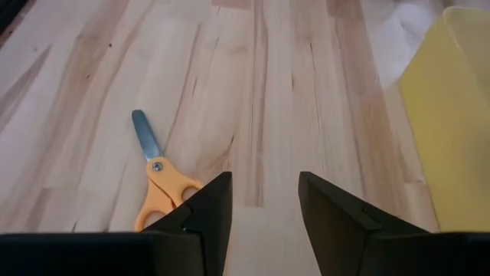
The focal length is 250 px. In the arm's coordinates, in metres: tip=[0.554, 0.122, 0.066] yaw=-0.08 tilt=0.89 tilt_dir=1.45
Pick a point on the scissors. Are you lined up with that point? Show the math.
Scissors: pixel (169, 183)
Where the gripper would land if lowered vertically: (257, 221)
Offset right in the picture ≈ -0.062 m
Offset up in the picture ≈ 0.024 m
Picture right, in the arm's axes = (cos(yaw), sin(yaw)) = (cos(-0.08), sin(-0.08)) = (0.997, -0.080)
Picture up, in the arm's axes = (-sin(yaw), cos(yaw)) = (0.080, 0.997)
Move = offset right × picture right + offset up × picture up = -0.062 × (0.997, -0.080) + 0.024 × (0.080, 0.997) = (-0.060, 0.029) m
Target = tip + move = (0.554, 0.122) + (-0.060, 0.029) = (0.494, 0.151) m
Distance to move = √((-0.060)² + 0.029²) = 0.067 m
Lined up (within 0.02 m)? 0.067 ≥ 0.02, so no
